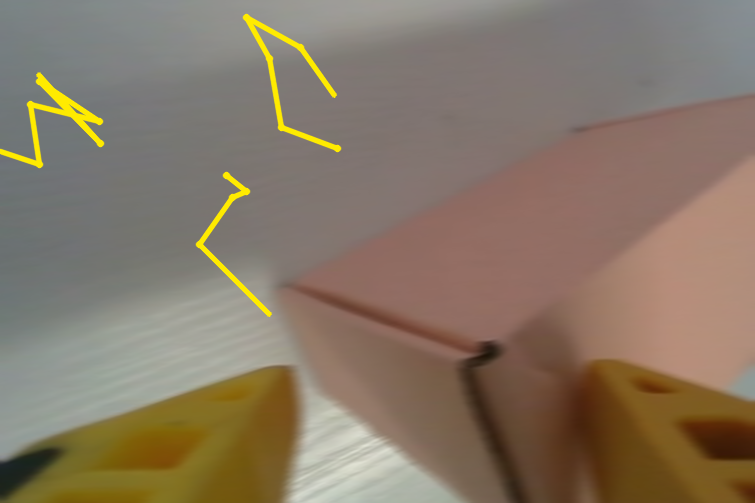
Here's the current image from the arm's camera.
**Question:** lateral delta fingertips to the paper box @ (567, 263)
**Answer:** 0.023 m right

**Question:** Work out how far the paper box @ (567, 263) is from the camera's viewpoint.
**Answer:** 0.095 m

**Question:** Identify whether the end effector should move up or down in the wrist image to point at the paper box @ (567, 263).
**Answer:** Up

